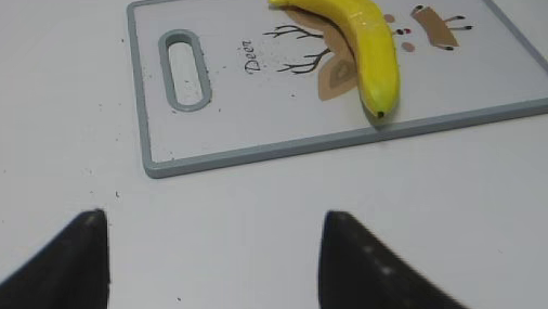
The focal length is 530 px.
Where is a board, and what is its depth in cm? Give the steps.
Position in the image: (274, 91)
Edge pixels: (135, 91), (521, 33)
Apparent size = sqrt((521 - 135)**2 + (91 - 33)**2) = 390 px
Actual size ~ 36.3 cm
Distance = focal length * actual size / apparent size = 530 * 36.3 / 390 = 49.3 cm
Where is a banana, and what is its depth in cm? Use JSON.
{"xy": [335, 0], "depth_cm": 50.3}
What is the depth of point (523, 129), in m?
0.44
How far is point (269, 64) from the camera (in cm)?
49.4
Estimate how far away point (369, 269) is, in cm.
9.1
